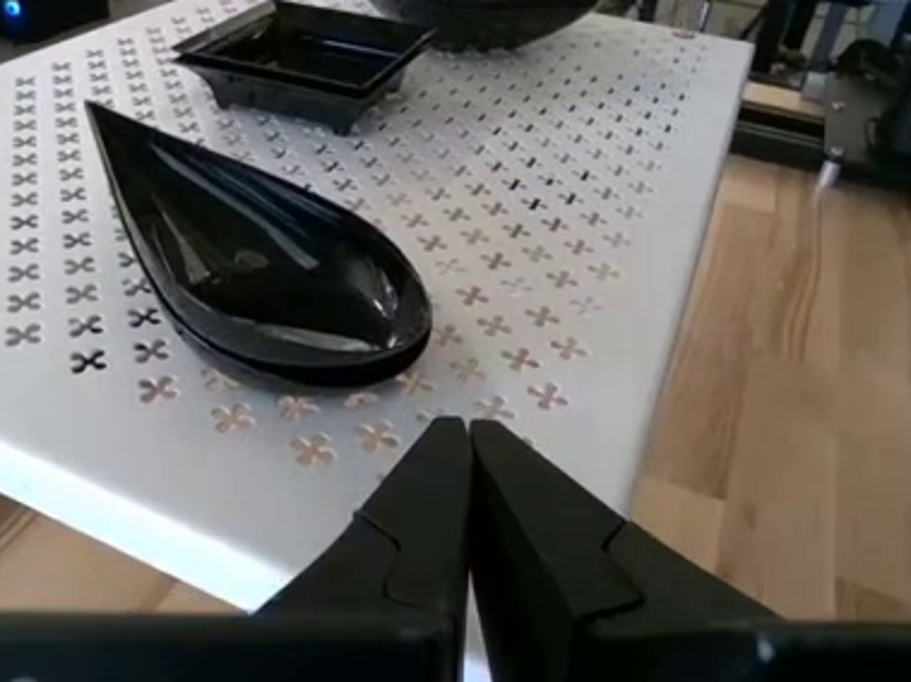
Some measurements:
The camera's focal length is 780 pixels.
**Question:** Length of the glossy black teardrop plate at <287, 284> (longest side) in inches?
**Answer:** 2.6 inches.

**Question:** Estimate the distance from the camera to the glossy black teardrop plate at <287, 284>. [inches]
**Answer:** 6.2 inches.

